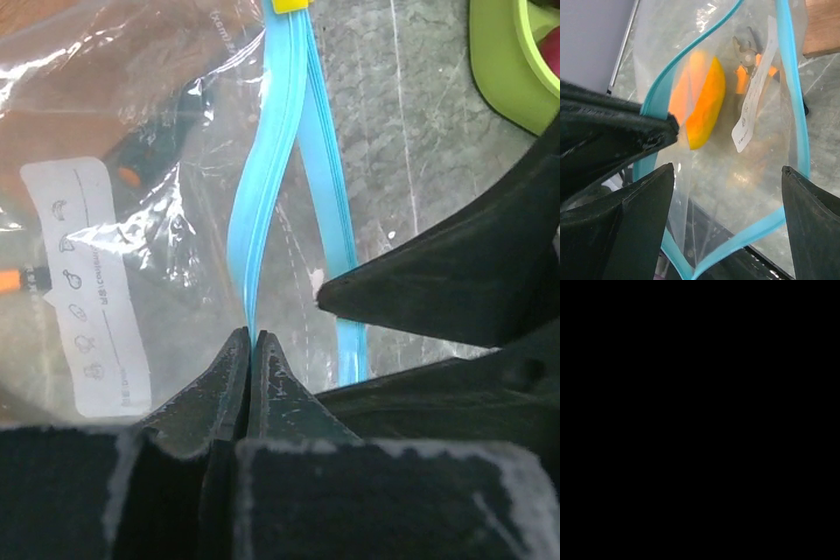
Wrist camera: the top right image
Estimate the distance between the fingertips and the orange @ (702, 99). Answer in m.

0.17 m.

